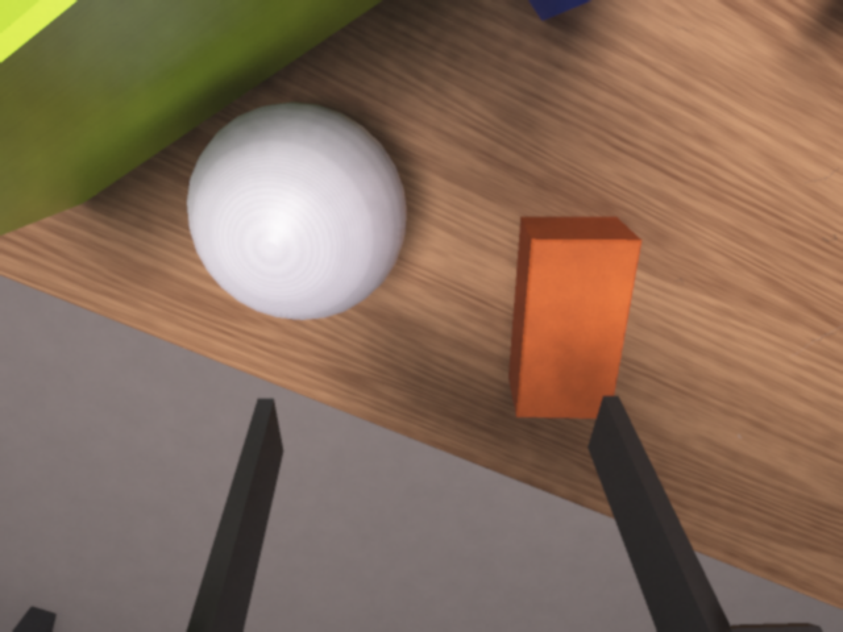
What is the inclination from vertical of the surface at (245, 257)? 78 deg.
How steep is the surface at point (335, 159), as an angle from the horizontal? 50 deg.
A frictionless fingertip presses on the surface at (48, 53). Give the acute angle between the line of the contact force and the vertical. 90 deg.
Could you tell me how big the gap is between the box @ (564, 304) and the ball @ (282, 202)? 4.1 centimeters.
